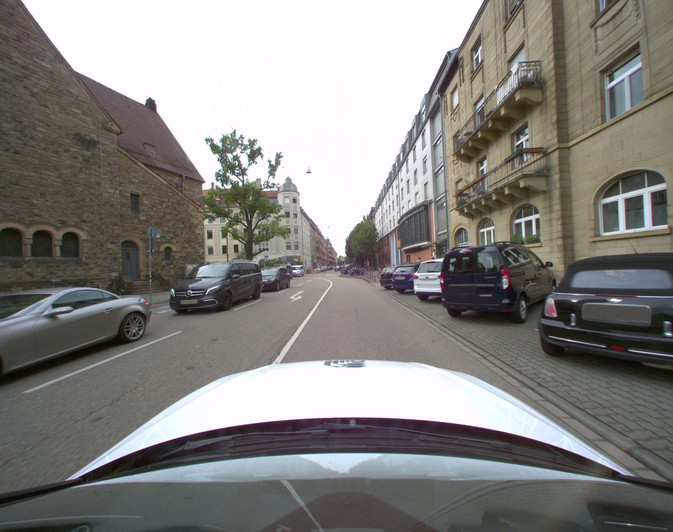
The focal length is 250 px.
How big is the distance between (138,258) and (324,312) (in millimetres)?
17560

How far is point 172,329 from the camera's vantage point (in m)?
6.31

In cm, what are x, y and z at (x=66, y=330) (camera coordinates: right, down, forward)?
(-460, 109, 422)

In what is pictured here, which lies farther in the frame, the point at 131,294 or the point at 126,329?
the point at 131,294

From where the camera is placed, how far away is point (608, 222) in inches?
352

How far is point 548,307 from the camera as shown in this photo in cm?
363

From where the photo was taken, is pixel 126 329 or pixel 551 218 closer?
pixel 126 329

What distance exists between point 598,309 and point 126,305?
8.14 meters

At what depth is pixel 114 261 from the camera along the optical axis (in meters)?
16.1

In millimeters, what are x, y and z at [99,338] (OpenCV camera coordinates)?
(-4637, 1398, 4824)

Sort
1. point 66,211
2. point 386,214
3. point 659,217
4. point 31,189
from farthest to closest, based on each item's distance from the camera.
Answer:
point 386,214
point 66,211
point 31,189
point 659,217

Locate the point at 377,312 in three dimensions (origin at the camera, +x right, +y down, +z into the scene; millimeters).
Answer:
(1136, 1487, 7911)

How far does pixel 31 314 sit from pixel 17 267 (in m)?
14.3

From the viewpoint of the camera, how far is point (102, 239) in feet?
51.3

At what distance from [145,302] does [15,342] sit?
2.31 meters

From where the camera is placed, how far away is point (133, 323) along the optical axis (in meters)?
5.58

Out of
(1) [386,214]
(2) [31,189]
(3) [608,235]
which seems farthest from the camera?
(1) [386,214]

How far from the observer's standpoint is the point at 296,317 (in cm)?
741

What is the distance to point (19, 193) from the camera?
1273 centimetres

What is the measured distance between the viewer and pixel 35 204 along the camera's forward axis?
13176 millimetres

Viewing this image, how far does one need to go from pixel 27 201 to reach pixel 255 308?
14.3 m

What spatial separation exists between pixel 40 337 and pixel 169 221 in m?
19.3
